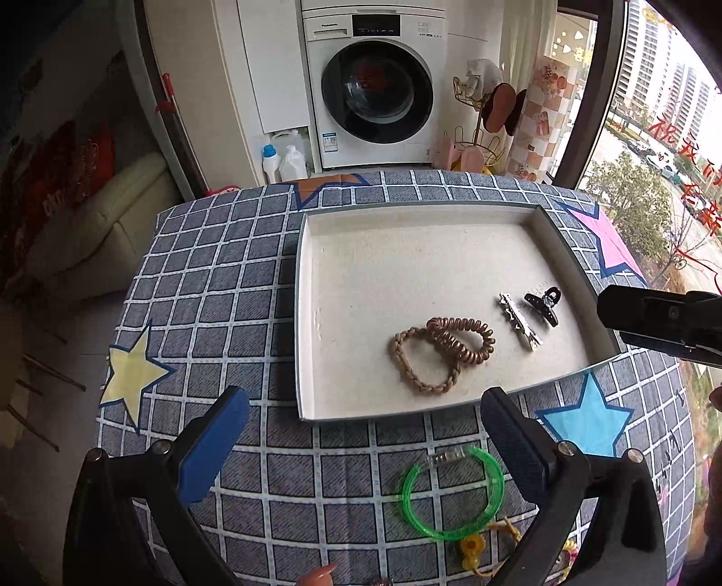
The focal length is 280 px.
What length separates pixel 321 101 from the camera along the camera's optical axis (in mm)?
1000

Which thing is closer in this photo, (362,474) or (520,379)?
(362,474)

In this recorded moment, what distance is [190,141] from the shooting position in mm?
747

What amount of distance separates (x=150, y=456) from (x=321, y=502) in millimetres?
152

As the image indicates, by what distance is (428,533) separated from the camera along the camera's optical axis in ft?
0.485

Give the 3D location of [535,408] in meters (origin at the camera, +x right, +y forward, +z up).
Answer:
(0.148, 0.197, -0.086)

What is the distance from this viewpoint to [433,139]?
120.0 cm

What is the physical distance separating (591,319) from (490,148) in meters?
1.370

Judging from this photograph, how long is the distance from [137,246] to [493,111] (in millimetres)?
1508

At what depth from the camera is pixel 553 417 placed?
190mm

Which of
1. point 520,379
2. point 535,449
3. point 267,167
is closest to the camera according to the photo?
point 535,449

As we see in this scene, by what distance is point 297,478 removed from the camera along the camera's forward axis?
0.178 metres

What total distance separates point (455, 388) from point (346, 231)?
7.91 inches

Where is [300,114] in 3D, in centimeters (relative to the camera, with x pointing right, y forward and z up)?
(-30.1, 106.3, 92.0)

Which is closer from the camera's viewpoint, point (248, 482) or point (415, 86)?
point (248, 482)

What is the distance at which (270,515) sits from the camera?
6.34 inches

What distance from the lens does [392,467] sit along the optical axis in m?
0.182

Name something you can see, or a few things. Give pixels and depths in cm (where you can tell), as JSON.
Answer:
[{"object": "washing machine", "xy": [375, 85], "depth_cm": 87.6}, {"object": "brown spiral hair tie", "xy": [470, 341]}, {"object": "shallow beige tray", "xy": [316, 253], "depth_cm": 29.3}, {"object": "green bangle", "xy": [451, 493]}, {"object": "silver spiked clip", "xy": [519, 322], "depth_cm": 23.1}, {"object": "braided tan hair tie", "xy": [409, 361]}]
